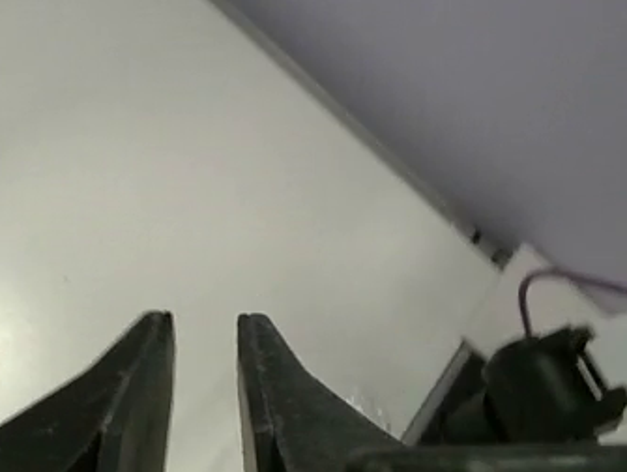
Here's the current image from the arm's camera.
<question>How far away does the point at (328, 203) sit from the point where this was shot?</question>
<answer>Around 67.5 centimeters.</answer>
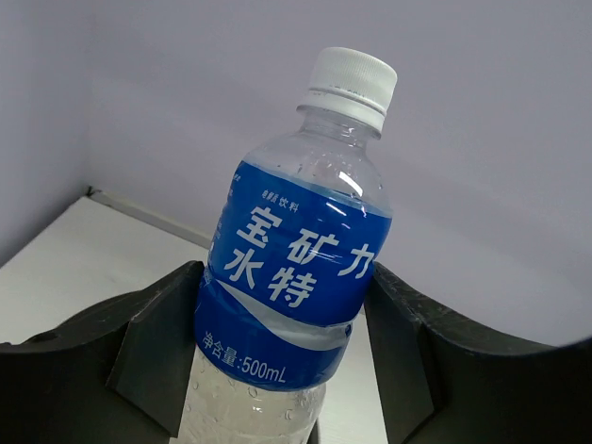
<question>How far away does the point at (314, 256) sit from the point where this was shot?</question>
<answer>Around 10.8 centimeters.</answer>
